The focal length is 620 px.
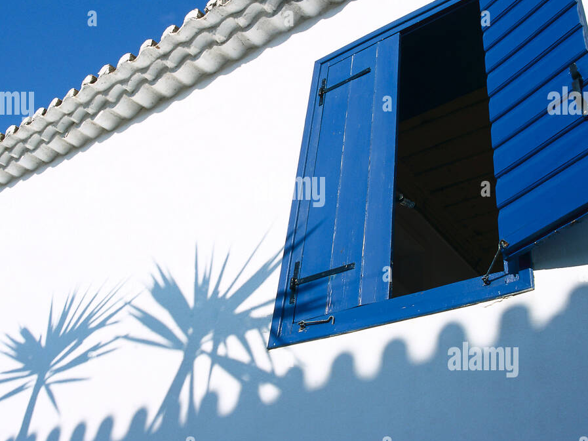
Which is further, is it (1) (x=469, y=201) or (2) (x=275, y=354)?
(1) (x=469, y=201)

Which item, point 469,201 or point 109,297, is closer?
point 109,297

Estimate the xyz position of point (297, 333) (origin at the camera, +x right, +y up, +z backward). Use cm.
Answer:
(2, -53, -289)

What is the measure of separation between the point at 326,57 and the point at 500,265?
1.92 m

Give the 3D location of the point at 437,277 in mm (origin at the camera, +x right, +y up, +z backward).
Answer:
(1540, -612, -6698)

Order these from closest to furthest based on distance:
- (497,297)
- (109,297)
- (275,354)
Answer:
(497,297)
(275,354)
(109,297)

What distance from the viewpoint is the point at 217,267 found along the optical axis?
3.56 meters

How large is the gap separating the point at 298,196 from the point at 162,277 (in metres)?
1.04

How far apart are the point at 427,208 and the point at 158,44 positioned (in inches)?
123

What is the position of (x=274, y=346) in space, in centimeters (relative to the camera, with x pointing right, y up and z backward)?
(-9, -59, -294)

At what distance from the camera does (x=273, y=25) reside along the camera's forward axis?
446cm

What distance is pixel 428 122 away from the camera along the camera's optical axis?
17.3 feet

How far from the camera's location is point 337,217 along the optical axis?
3.16 meters

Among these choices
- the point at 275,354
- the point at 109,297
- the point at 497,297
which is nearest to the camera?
the point at 497,297

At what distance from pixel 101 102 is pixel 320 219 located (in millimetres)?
2799

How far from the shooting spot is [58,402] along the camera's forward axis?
147 inches

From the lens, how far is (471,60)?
4.22m

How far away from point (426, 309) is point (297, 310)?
68 centimetres

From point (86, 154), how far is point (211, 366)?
2974 mm

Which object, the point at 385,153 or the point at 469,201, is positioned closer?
the point at 385,153

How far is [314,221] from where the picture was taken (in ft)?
10.7

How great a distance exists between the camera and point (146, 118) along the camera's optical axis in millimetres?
5133

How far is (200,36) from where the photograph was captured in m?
4.62
